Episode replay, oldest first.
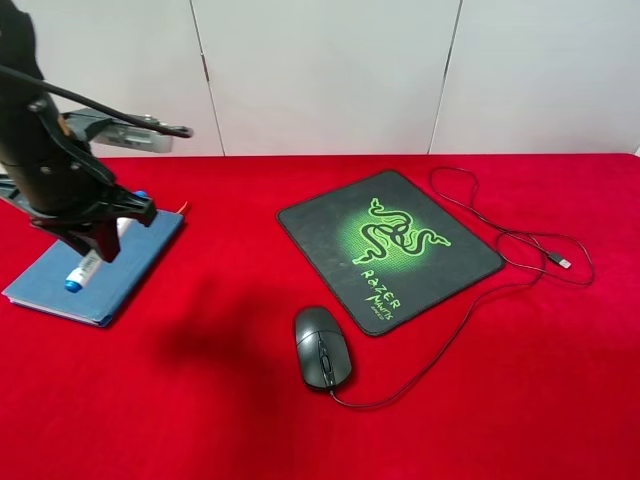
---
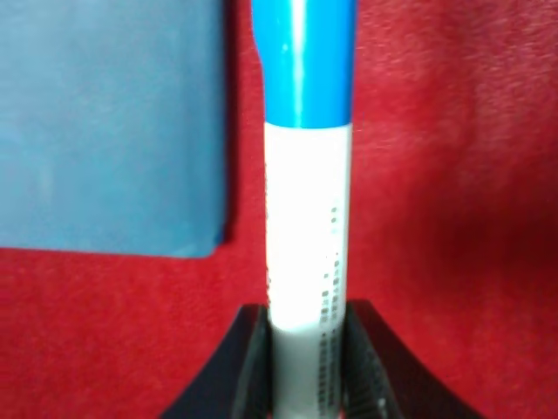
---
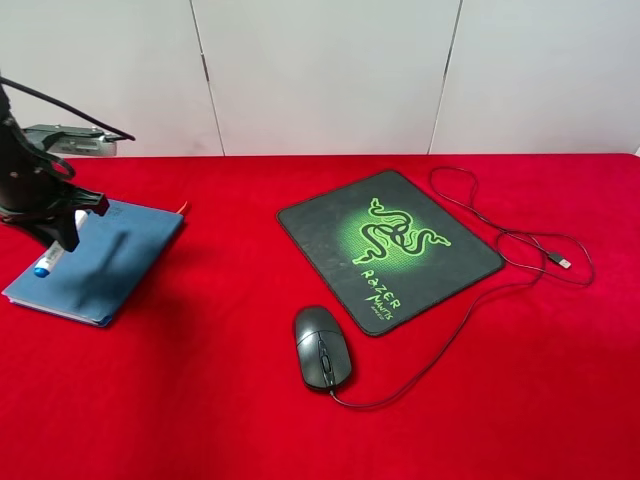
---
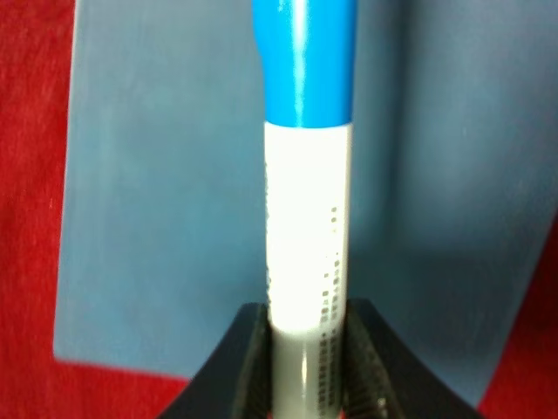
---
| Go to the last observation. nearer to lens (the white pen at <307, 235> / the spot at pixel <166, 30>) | The white pen at <307, 235>. |
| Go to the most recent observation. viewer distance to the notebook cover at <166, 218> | 170 mm. |
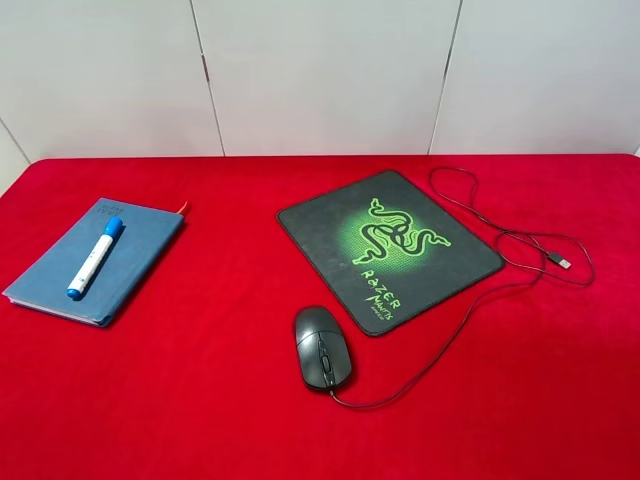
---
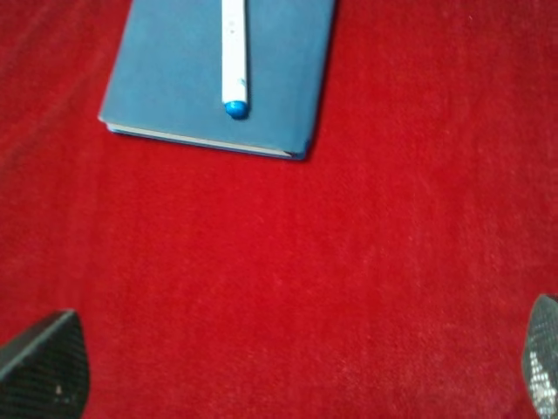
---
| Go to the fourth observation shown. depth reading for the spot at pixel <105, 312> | 182 mm. |
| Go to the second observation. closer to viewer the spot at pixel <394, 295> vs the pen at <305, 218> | The pen at <305, 218>. |
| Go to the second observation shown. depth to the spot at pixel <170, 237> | 222 mm. |
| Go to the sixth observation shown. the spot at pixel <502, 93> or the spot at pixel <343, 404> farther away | The spot at pixel <502, 93>. |
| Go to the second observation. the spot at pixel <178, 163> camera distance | 211 mm. |
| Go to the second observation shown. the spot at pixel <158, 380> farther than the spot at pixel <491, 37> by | 59 mm. |
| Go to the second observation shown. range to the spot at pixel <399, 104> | 215 mm. |
